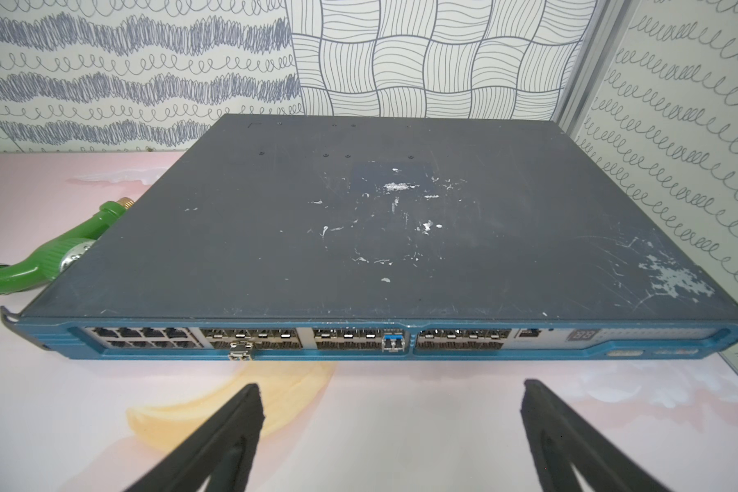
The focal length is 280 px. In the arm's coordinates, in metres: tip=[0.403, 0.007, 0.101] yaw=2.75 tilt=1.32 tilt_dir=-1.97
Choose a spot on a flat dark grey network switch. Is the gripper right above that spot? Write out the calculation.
Flat dark grey network switch: pixel (383, 222)
Where the gripper would land: (386, 467)
Error right in the image ≈ -0.007 m
Error up in the image ≈ 0.143 m
Image right, in the arm's axes = (cos(yaw), sin(yaw)) = (cos(2.75), sin(2.75)) = (-0.924, 0.382)
Image up, in the arm's axes = (-sin(yaw), cos(yaw)) = (-0.382, -0.924)
Move = error right × image right + error up × image up = -0.007 × (-0.924, 0.382) + 0.143 × (-0.382, -0.924) = (-0.048, -0.135) m
Goal = tip + move = (0.403, 0.007) + (-0.048, -0.135) = (0.355, -0.128) m
Distance to move = √((-0.048)² + (-0.135)²) = 0.143 m
Lined up (within 0.02 m)? 0.143 ≥ 0.02, so no
